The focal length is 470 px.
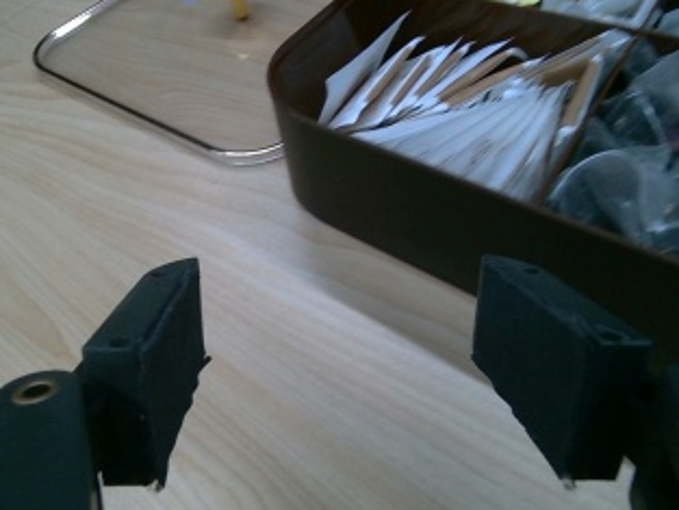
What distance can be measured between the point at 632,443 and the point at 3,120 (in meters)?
0.38

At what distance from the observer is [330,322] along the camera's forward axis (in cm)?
20.0

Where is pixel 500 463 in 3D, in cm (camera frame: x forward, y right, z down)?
(16.6, 5.4, 7.1)

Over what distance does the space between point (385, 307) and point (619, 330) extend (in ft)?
0.43

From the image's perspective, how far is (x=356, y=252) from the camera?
0.720 ft

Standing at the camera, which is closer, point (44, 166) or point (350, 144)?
point (350, 144)

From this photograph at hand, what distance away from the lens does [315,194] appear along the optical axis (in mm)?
216

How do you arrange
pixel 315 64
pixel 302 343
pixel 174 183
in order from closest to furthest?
1. pixel 302 343
2. pixel 315 64
3. pixel 174 183

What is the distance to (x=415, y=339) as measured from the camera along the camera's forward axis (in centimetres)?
19.4

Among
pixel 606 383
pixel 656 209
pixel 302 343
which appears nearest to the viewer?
pixel 606 383

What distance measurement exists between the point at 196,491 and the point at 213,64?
10.50 inches

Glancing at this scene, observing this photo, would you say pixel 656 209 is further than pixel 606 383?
Yes

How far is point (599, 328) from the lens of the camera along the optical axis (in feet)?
0.24

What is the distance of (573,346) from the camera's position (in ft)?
0.24

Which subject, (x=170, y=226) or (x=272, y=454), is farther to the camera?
(x=170, y=226)

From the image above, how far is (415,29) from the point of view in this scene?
25.7 centimetres

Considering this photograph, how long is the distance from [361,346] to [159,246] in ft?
0.37

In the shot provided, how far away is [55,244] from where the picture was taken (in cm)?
23.4

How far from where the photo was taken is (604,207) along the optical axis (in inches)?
6.69

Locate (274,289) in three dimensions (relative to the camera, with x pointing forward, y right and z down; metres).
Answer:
(0.211, -0.030, 0.016)

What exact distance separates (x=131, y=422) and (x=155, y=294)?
23mm

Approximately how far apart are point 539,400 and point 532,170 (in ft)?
0.39

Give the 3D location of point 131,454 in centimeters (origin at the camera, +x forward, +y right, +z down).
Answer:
(6.9, -3.2, 3.0)
